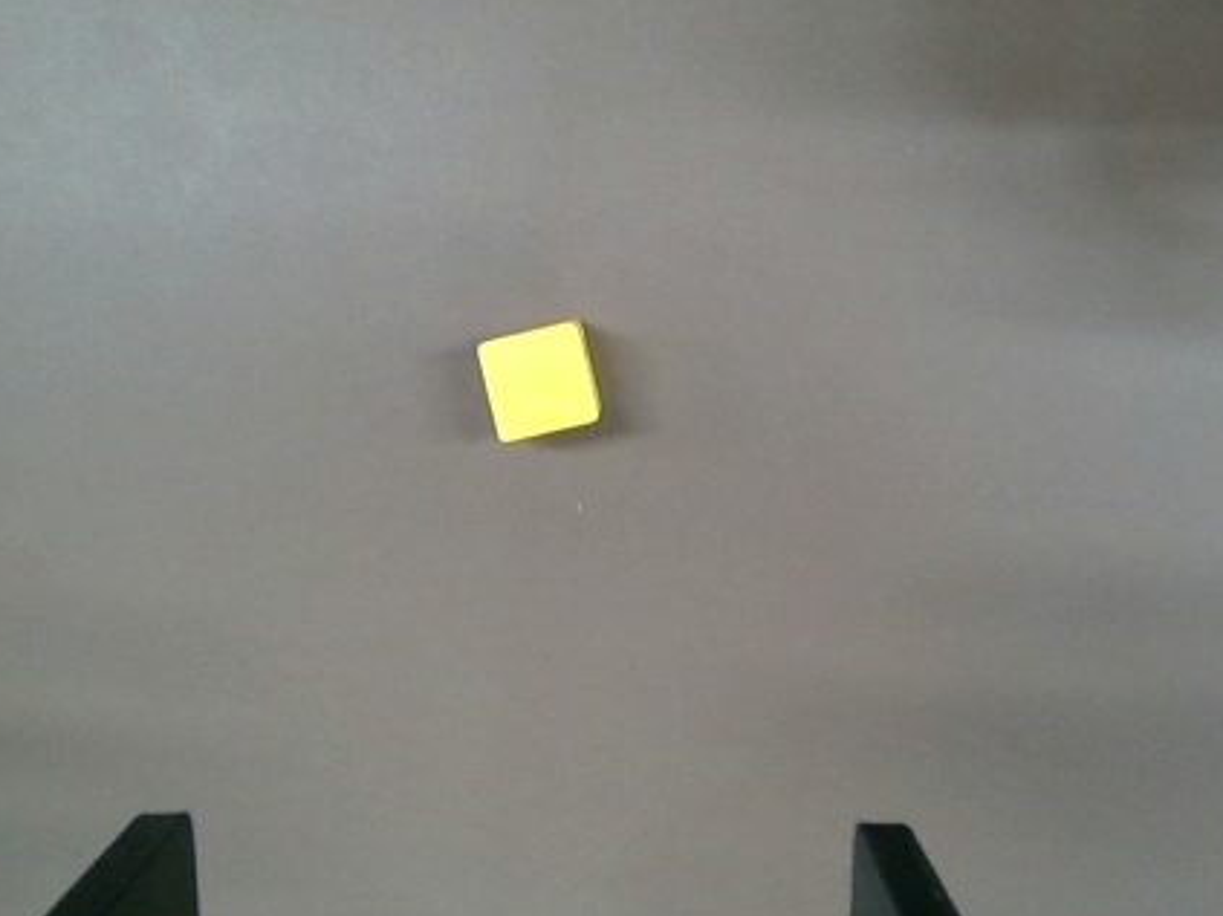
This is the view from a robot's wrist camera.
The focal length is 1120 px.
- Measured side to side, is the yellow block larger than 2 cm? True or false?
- True.
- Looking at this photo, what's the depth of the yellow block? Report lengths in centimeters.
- 53.6 cm.
